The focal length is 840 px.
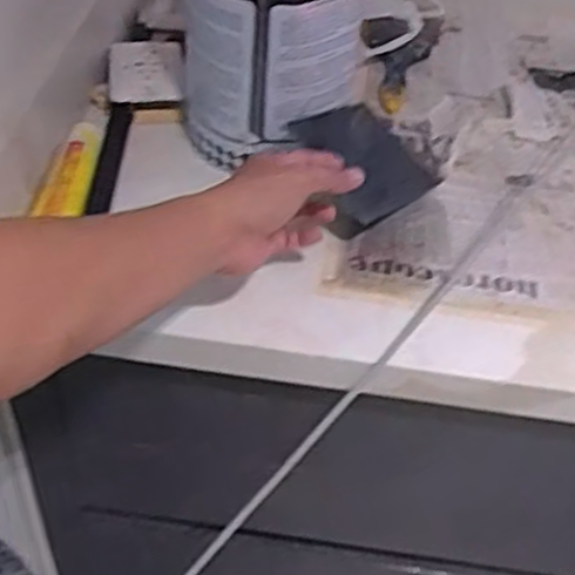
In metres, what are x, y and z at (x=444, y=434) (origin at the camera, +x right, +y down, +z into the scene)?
(0.132, 0.123, 0.721)

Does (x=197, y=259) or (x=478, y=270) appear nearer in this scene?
(x=197, y=259)

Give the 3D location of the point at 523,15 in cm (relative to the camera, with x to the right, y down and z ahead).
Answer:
(30.5, -35.0, 105.1)

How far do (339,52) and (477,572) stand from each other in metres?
0.583

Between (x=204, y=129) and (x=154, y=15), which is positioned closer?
(x=204, y=129)

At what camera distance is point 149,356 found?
0.700 metres

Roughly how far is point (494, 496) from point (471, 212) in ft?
0.858

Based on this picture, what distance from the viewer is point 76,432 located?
2.784 ft

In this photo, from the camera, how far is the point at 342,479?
2.603ft

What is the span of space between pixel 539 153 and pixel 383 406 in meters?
0.335

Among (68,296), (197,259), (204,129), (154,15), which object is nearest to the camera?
(68,296)

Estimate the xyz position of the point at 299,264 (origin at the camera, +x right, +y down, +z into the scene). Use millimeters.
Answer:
(11, -21, 740)

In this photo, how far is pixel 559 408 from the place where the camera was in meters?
0.676

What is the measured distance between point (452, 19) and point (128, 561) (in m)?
0.760

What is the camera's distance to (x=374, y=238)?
750 millimetres

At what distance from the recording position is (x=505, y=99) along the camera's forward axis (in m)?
0.918

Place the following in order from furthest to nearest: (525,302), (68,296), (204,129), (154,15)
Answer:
(154,15)
(204,129)
(525,302)
(68,296)

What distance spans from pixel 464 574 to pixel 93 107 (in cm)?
65.0

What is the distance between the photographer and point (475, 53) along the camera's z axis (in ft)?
3.257

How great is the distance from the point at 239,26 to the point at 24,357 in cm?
38.1

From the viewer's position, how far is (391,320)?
69.9 centimetres

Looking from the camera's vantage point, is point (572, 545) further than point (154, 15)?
No

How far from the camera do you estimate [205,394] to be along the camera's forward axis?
2.531 ft
